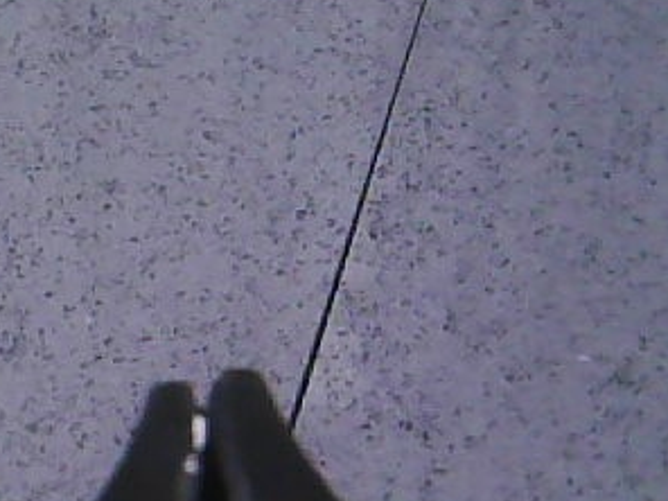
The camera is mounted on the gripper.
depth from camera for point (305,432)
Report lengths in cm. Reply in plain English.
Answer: Seen from the camera, point (305,432) lies at a depth of 31.3 cm.
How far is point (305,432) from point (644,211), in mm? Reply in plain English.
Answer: In the real scene, point (305,432) and point (644,211) are separated by 136 mm, point to point.
